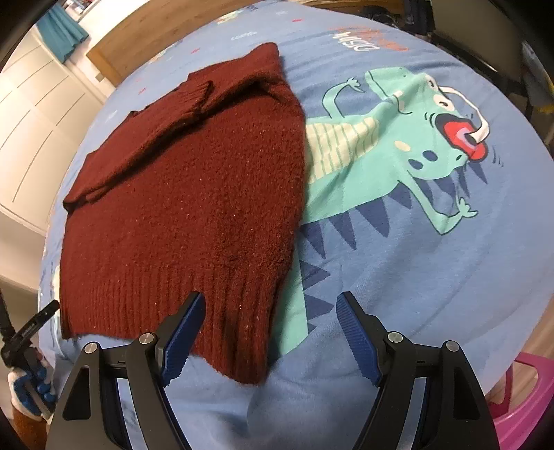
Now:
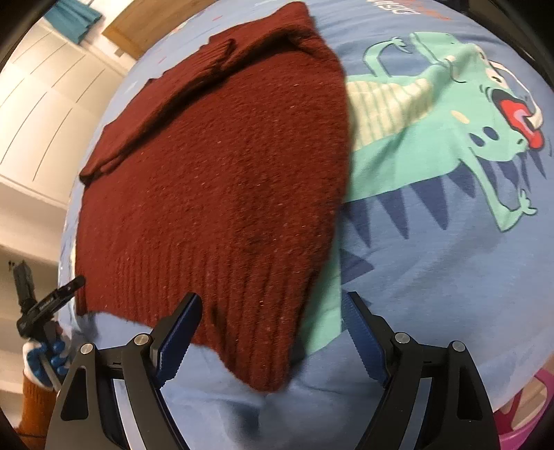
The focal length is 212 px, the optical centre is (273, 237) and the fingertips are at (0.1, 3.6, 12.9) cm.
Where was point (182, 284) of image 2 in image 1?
[172, 299]
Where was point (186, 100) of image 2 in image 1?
[170, 139]
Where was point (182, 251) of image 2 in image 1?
[171, 271]
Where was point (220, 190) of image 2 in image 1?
[203, 220]
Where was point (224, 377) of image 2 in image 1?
[210, 384]
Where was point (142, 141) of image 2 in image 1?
[128, 174]
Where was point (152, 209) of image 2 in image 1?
[141, 236]
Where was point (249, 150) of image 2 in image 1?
[226, 186]
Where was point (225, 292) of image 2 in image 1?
[210, 301]
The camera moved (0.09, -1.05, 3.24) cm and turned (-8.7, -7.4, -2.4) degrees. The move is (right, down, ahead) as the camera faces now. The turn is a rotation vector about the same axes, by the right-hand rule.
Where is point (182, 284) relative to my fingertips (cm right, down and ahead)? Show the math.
Same point in image 1: (172, 299)
Lens distortion: too large to triangulate
Depth ≈ 14.5 cm
Right of the camera ≈ -6.8 cm
Down from the camera ≈ 3.6 cm
From the fingertips = (right, down, depth) − fingertips = (-6.8, 3.6, 14.5) − (0.1, 3.6, 12.9) = (-6.9, 0.0, 1.6) cm
Would closing now pinch that exact spot? no
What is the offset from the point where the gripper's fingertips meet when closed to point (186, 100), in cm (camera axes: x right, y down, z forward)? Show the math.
Same point in image 1: (170, 139)
Lens distortion: significant, but it mostly cancels in the depth
Without the rotation = (170, 139) rotated by (8.7, 7.4, 2.4) degrees = (200, 99)
Parallax in x = 200 − 186 = 14 px
Pixels from centre = 200 − 273 = -73 px
Depth = (focal length × move right − pixels from centre × move ahead) / parallax = (212 × 0.09 − (-73) × 3.24) / 14 = (19.08 − (-236.52)) / 14 = 255.6 / 14 = 18.3 cm
Right of the camera ≈ -9.5 cm
Down from the camera ≈ -15.1 cm
From the fingertips = (right, down, depth) − fingertips = (-9.5, -15.1, 18.3) − (0.1, 3.6, 12.9) = (-9.6, -18.7, 5.4) cm
Would closing now pinch that exact spot? no
